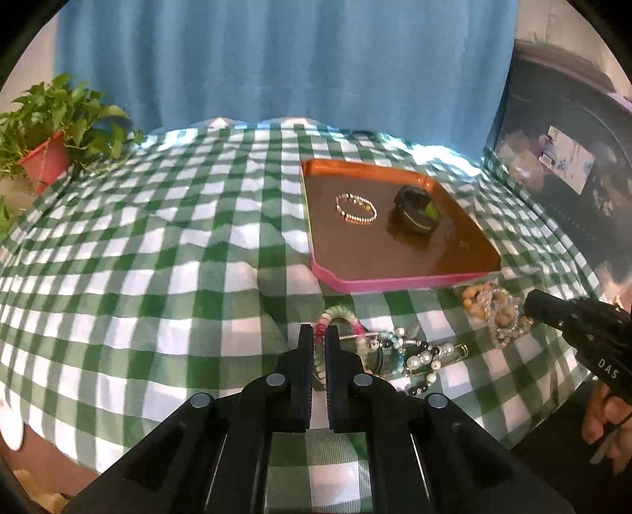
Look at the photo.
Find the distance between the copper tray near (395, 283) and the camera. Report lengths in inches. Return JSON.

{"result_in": 8.7}

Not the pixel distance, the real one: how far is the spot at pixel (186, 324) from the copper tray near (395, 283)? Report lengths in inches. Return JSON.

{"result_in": 7.5}

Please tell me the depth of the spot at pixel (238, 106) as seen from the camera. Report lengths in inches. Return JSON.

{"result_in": 18.2}

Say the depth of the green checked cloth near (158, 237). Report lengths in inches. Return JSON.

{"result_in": 9.3}

